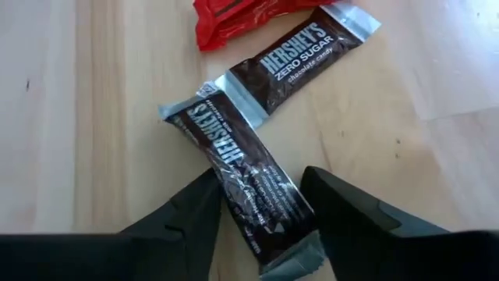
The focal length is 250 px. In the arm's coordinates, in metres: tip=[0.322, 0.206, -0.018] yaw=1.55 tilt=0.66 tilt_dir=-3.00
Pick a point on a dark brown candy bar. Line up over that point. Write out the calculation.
Dark brown candy bar: at (233, 156)
Where the gripper would land: (272, 182)
Gap right in the picture ≈ -0.011 m
Gap up in the picture ≈ 0.006 m
Picture right, in the arm's axes = (cos(yaw), sin(yaw)) = (cos(1.55), sin(1.55)) = (0.021, 1.000)
Picture up, in the arm's axes = (-sin(yaw), cos(yaw)) = (-1.000, 0.021)
Move = gap right × picture right + gap up × picture up = -0.011 × (0.021, 1.000) + 0.006 × (-1.000, 0.021) = (-0.006, -0.011) m
Goal = tip + move = (0.322, 0.206) + (-0.006, -0.011) = (0.316, 0.195) m
Distance to move = √((-0.006)² + (-0.011)²) = 0.013 m
Already lined up (within 0.02 m)? 0.013 < 0.02, so yes
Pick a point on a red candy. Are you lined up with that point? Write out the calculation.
Red candy: at (233, 12)
Where the gripper would land: (272, 182)
Gap right in the picture ≈ -0.013 m
Gap up in the picture ≈ 0.070 m
Picture right, in the arm's axes = (cos(yaw), sin(yaw)) = (cos(1.55), sin(1.55)) = (0.021, 1.000)
Picture up, in the arm's axes = (-sin(yaw), cos(yaw)) = (-1.000, 0.021)
Move = gap right × picture right + gap up × picture up = -0.013 × (0.021, 1.000) + 0.070 × (-1.000, 0.021) = (-0.070, -0.012) m
Goal = tip + move = (0.322, 0.206) + (-0.070, -0.012) = (0.252, 0.194) m
Distance to move = √((-0.070)² + (-0.012)²) = 0.071 m
Lined up (within 0.02 m)? 0.071 ≥ 0.02, so no
